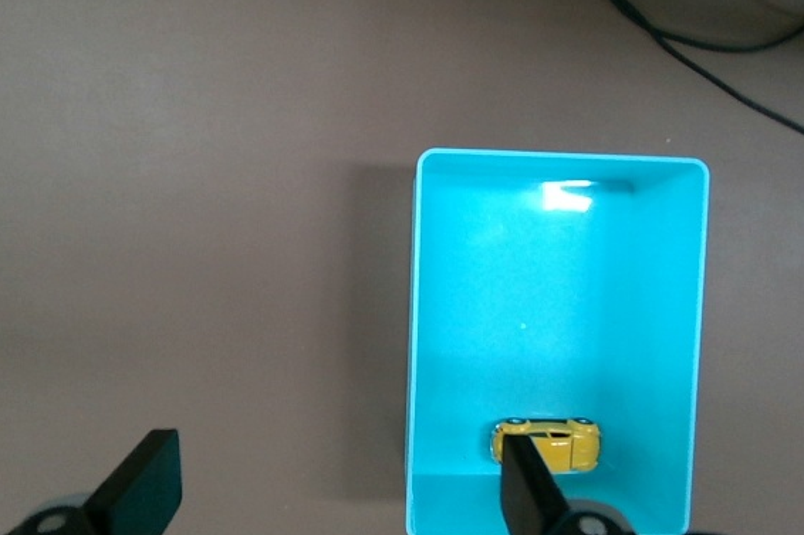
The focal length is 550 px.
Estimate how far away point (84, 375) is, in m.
0.521
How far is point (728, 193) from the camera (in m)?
0.550
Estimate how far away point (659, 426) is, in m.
0.475
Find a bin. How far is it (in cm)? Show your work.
Pixel: (557, 162)
Opposite edges: (410, 345), (700, 354)
Size in pixels = sqrt((700 - 410)**2 + (354 - 345)**2) = 290 px
Physical size ~ 24.9 cm
Distance from the camera = focal length * physical size / size in pixels = 550 * 24.9 / 290 = 47.2 cm
